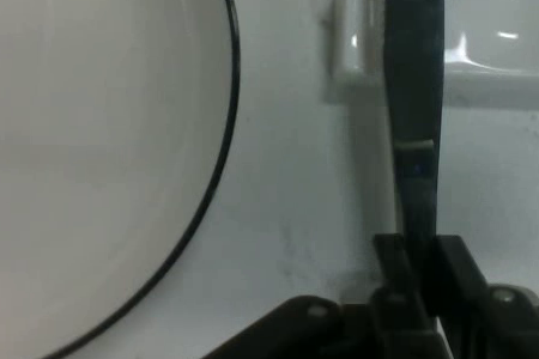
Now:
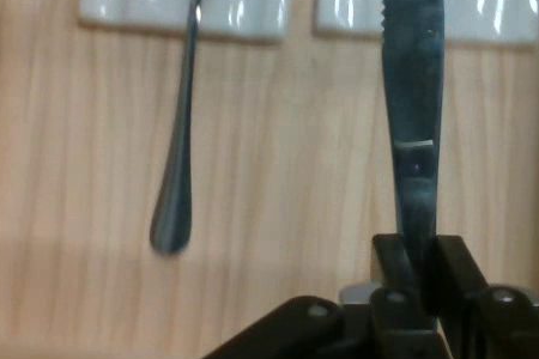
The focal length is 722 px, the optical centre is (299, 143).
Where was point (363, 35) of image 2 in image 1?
out of view
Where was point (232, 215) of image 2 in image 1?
out of view
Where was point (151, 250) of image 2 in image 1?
out of view
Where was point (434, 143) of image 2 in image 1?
moved
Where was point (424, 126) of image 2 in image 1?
moved
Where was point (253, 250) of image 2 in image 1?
out of view
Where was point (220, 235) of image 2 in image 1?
out of view
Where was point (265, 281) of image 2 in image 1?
out of view
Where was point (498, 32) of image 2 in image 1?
out of view
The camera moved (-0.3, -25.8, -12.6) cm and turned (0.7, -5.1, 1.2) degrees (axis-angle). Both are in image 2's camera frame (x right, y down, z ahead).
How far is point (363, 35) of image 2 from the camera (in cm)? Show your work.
Same point in image 1: out of view, so can't triangulate
Estimated depth ~ 38.8 cm
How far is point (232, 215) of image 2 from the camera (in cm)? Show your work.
Same point in image 1: out of view, so can't triangulate
Estimated depth ~ 38.3 cm
